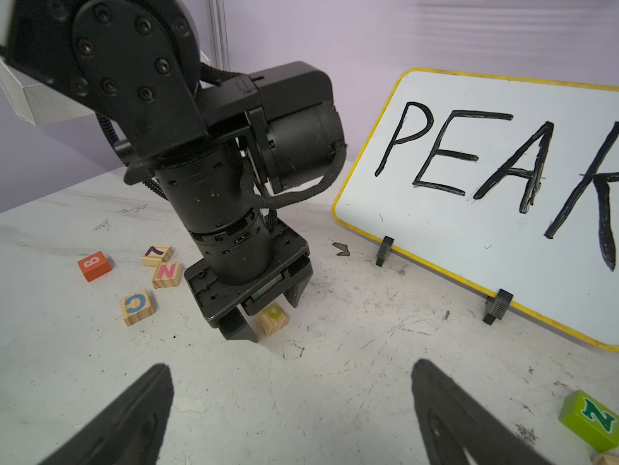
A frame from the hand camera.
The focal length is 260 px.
Q1. which way does the block near x=137, y=309 need to move to get to the green cube near x=585, y=415? left or right?
A1. right

Q2. In the image, to move the block near x=137, y=309 to the green cube near x=585, y=415, is the direction down or up?
A2. down

